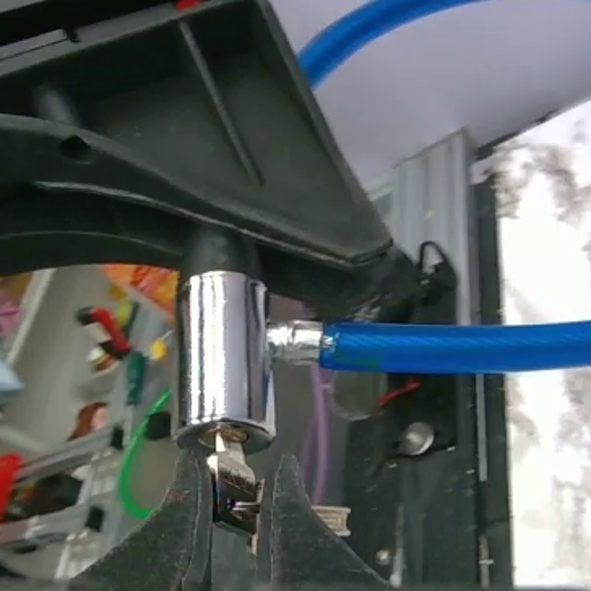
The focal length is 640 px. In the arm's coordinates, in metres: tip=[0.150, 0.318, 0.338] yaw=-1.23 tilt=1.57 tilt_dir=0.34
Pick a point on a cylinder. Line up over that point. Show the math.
Cylinder: pixel (224, 377)
Spot straight below the gripper: (251, 464)
Error right in the picture ≈ 0.010 m, after correcting for the viewing angle (in raw pixels, the point is left of the landing spot)
Error up in the picture ≈ 0.008 m
Picture right, in the arm's axes = (cos(yaw), sin(yaw)) = (cos(-1.23), sin(-1.23)) = (0.334, -0.942)
Picture up, in the arm's axes = (-sin(yaw), cos(yaw)) = (0.942, 0.334)
Move = error right × picture right + error up × picture up = 0.010 × (0.334, -0.942) + 0.008 × (0.942, 0.334) = (0.011, -0.007) m
Target = tip + move = (0.150, 0.318) + (0.011, -0.007) = (0.161, 0.311) m
Length of the move = √(0.011² + (-0.007)²) = 0.013 m
Already lined up (within 0.02 m)? 0.013 < 0.02, so yes
